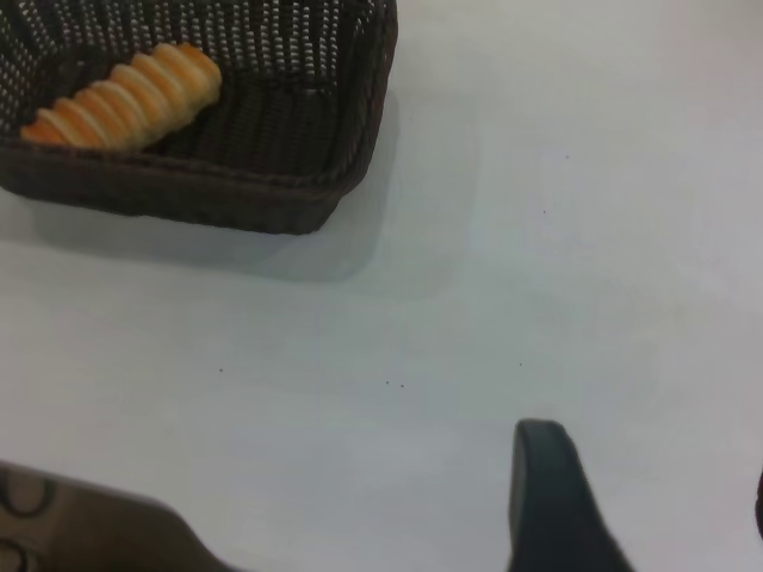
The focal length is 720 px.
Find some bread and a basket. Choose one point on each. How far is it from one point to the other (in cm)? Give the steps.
Bread: pixel (125, 95), depth ≈ 51.2 cm
Basket: pixel (298, 180), depth ≈ 42.7 cm
Difference in the image plane ≈ 14.8 cm
Depth difference = 51.2 − 42.7 = 8.5 cm
Distance = √(difference in the image plane² + depth difference²) = √(14.8² + 8.5²) = 17.1 cm
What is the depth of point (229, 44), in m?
0.571
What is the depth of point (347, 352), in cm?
47.1
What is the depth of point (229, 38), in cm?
56.8
